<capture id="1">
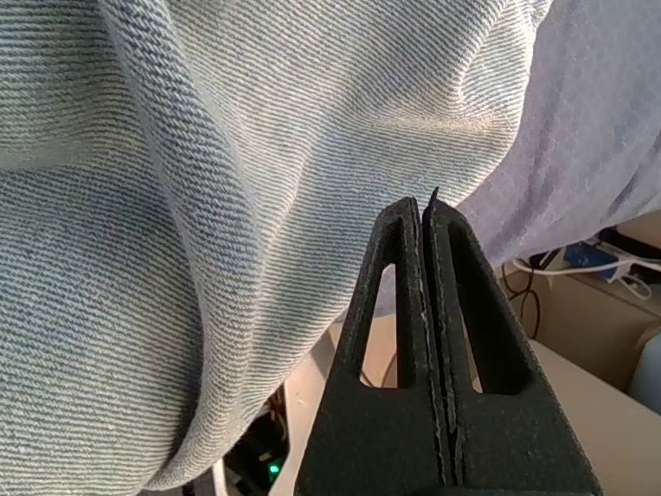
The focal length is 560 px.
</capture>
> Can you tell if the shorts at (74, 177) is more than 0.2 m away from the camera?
Nope.
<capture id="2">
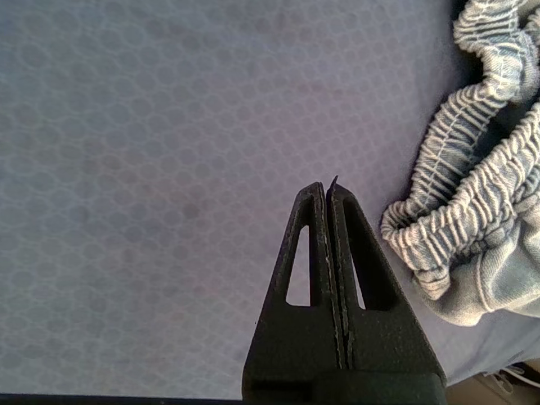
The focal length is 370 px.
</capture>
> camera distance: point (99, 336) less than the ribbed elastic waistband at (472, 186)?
Yep.
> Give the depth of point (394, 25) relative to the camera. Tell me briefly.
Depth: 0.159 m.
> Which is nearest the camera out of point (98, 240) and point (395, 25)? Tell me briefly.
That's point (98, 240).
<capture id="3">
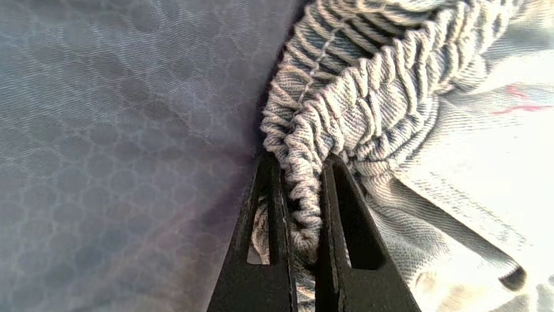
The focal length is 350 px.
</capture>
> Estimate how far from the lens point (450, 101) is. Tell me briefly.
0.116 m, roughly.
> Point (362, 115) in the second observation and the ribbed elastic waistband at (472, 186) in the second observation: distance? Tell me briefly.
That's roughly 0.070 m.
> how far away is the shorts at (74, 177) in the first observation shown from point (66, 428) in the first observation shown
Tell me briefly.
Around 0.055 m, point to point.
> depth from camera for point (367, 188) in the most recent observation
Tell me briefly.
Roughly 0.120 m.
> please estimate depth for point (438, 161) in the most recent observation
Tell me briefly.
I'd say 0.114 m.
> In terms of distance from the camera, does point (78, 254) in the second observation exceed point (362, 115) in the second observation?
Nope.
